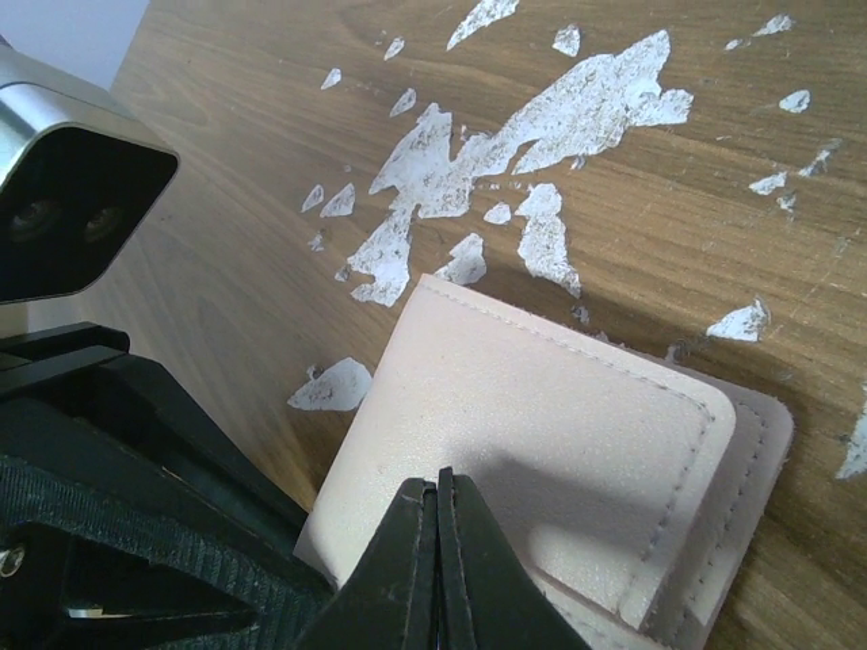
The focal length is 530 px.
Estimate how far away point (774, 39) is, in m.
0.100
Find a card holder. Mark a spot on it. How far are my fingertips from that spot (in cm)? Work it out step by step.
Where the fingertips would meet: pixel (438, 509), depth ≈ 9.6 cm
Card holder: pixel (625, 470), depth ≈ 8.2 cm
Ahead = object depth − fingertip depth = 8.2 − 9.6 = -1.4 cm
Right of the fingertips ≈ 2.9 cm
Down from the fingertips ≈ -1.0 cm
Total distance = √(ahead² + right² + down²) = √((-1.4)² + 2.9² + (-1.0)²) = 3.4 cm
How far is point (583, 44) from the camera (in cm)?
12.9
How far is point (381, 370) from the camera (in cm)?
12.3
